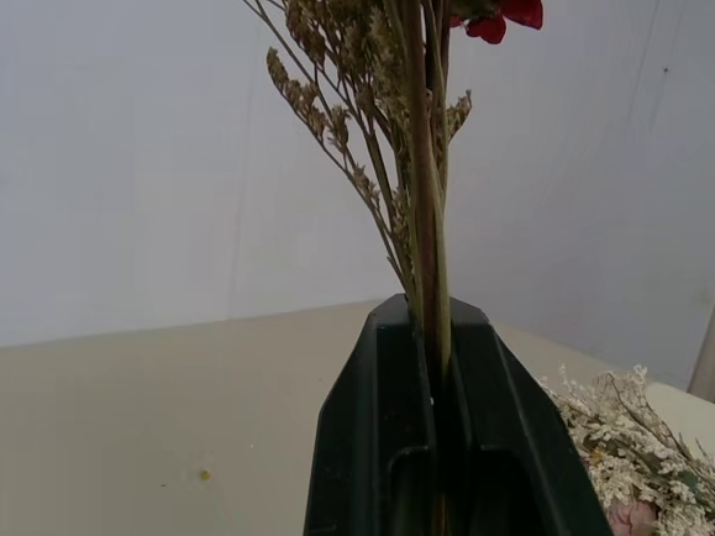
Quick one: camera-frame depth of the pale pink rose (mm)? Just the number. 288
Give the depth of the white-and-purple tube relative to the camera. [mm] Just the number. not visible
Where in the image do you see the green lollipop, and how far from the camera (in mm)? can't see any green lollipop
